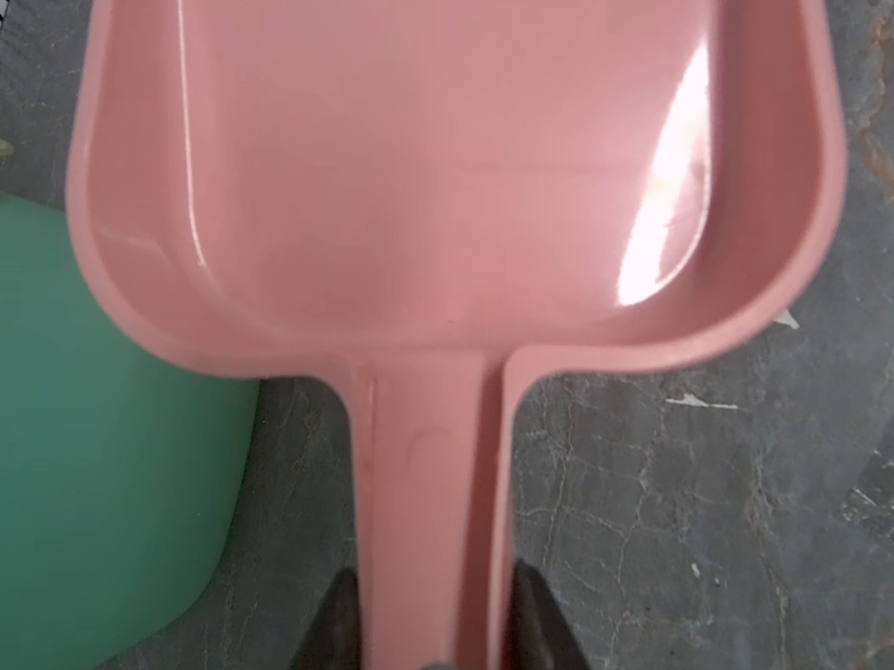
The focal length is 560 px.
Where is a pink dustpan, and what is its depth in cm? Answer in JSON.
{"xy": [459, 150], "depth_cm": 12.8}
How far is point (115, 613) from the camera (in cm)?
23.1
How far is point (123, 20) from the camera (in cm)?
11.7
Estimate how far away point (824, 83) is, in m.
0.095
